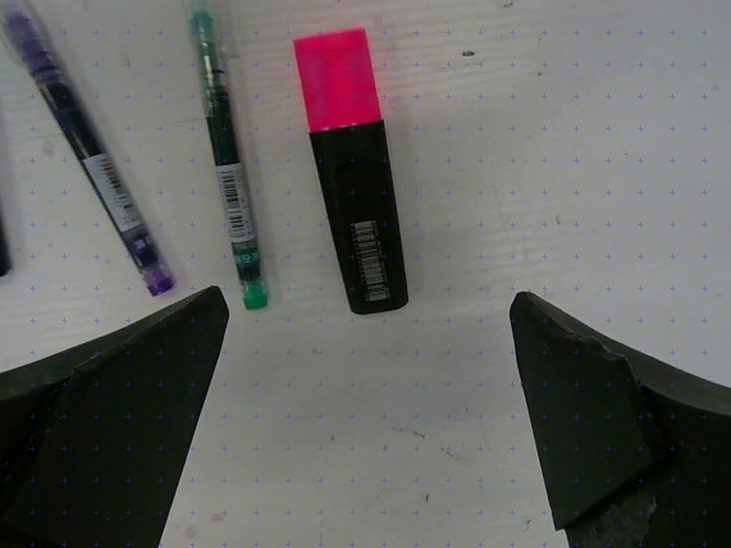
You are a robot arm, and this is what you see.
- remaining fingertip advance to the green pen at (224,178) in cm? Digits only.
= 5.8
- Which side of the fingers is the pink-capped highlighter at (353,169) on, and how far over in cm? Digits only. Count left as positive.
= +0.7
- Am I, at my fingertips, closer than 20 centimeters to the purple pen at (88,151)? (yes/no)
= yes
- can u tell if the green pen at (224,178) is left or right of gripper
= left
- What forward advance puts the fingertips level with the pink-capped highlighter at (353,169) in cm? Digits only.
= 5.5
